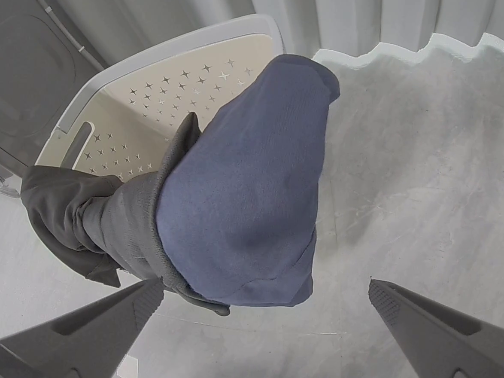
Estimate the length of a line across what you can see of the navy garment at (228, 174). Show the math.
Real span ≈ 8.1 cm
Edge pixels: (175, 167), (317, 187)
Span in pixels = √((317 - 175)² + (187 - 167)²) = 143 px
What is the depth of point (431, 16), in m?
0.489
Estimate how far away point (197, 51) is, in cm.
29.5
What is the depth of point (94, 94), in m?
0.347
